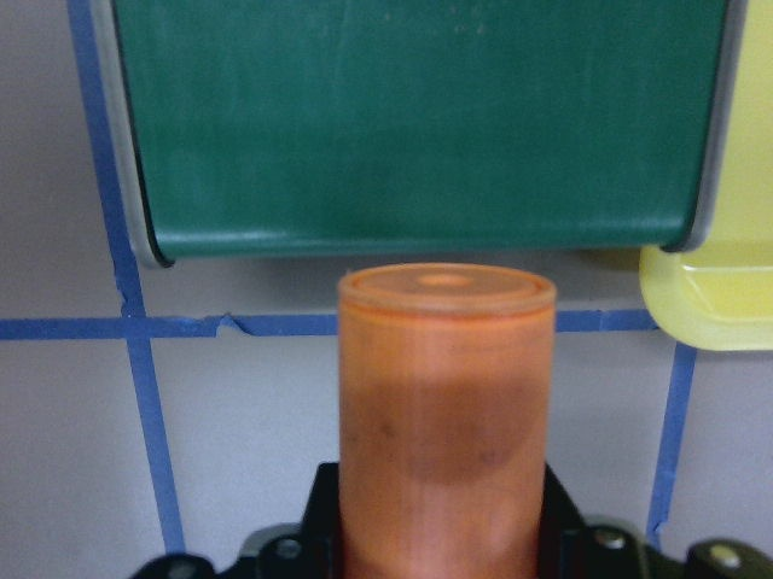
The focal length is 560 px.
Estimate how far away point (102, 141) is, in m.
0.214
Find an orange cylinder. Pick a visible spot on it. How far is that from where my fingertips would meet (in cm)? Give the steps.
Where the fingertips would meet: at (430, 491), depth ≈ 16.0 cm
Orange cylinder: at (447, 343), depth ≈ 11.5 cm
Ahead = object depth - fingertip depth = 11.5 - 16.0 = -4.5 cm
Right of the fingertips ≈ 0.0 cm
Down from the fingertips ≈ -4.7 cm
Straight-line distance = √(ahead² + right² + down²) = √((-4.5)² + 0.0² + (-4.7)²) = 6.5 cm
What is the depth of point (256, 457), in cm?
26.0
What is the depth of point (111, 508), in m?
0.268
